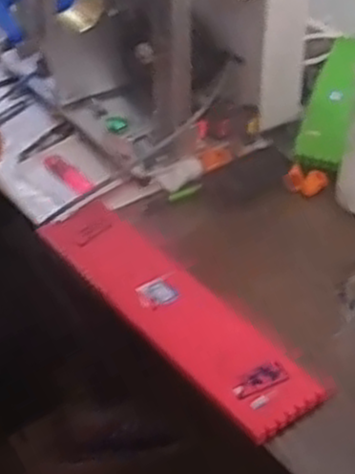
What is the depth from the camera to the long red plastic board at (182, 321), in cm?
74.4
